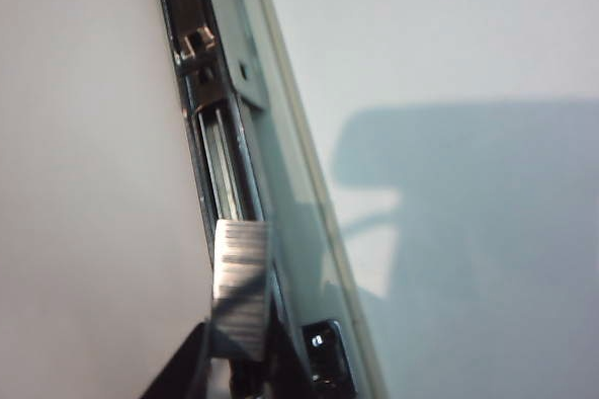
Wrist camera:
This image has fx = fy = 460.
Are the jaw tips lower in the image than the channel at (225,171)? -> yes
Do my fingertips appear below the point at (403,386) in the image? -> no
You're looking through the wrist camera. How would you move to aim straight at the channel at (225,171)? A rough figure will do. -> left: 1 cm / up: 1 cm
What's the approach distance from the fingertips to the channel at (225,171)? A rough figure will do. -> 4 cm
